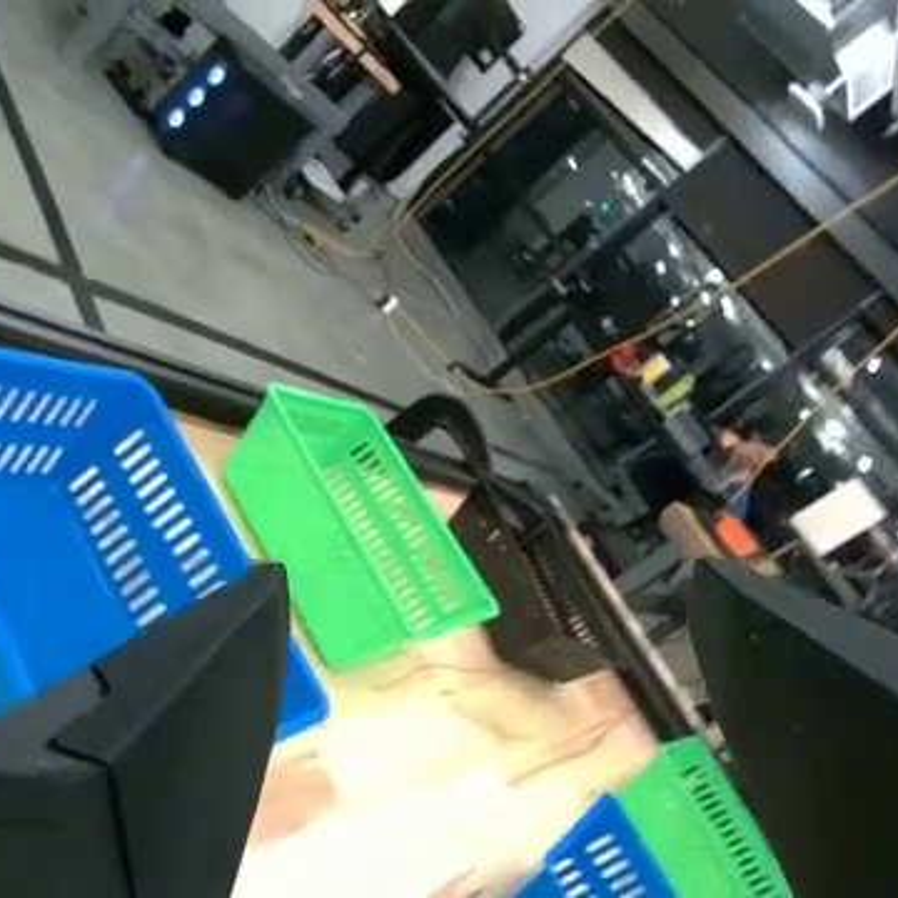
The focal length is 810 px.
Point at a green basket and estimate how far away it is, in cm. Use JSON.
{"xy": [293, 462], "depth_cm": 41.6}
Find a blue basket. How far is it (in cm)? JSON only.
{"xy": [38, 532], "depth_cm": 30.6}
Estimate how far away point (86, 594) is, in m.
0.305
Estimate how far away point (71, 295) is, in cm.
217.5
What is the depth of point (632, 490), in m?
4.461
